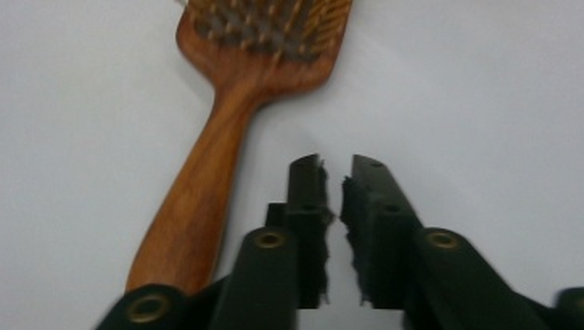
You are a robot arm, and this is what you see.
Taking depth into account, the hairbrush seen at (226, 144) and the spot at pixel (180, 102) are 1.7in apart.
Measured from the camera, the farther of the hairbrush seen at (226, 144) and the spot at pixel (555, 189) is the spot at pixel (555, 189).
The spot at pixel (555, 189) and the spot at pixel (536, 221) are 0.9in apart.
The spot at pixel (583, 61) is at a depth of 8.6in.
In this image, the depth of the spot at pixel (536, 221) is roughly 6.9in.
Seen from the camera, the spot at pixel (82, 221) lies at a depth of 6.1in.
